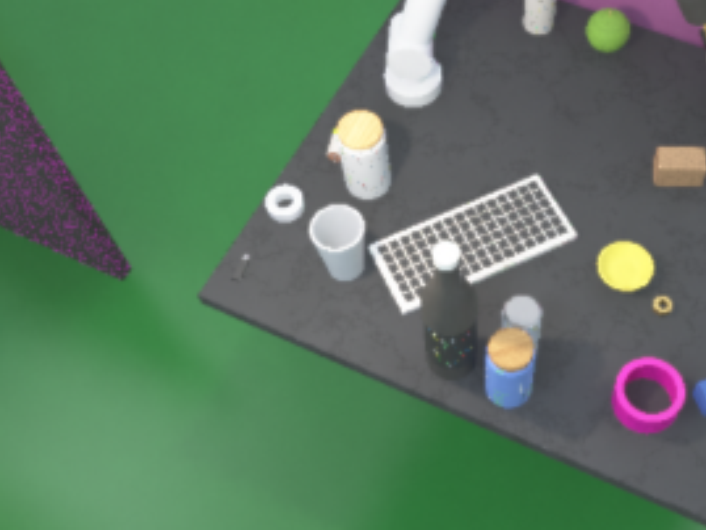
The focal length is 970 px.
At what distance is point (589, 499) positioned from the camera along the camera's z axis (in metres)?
2.212

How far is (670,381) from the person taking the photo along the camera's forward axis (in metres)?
1.332

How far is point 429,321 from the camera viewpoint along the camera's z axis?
126.8cm

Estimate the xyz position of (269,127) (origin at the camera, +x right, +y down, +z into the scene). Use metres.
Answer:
(-0.235, -0.397, 2.876)

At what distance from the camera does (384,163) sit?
152.5 cm

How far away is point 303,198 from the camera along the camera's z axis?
1.600 meters

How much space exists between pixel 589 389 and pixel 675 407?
0.433 ft

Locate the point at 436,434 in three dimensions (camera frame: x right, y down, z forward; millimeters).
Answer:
(207, 415, 2341)

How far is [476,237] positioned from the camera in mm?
1509

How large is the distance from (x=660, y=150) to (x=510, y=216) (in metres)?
0.264

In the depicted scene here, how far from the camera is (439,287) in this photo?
121.8cm

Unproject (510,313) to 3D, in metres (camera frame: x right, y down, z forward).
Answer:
(0.216, 0.067, 1.303)

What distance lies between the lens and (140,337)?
257.4 centimetres

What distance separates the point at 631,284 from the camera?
1446mm
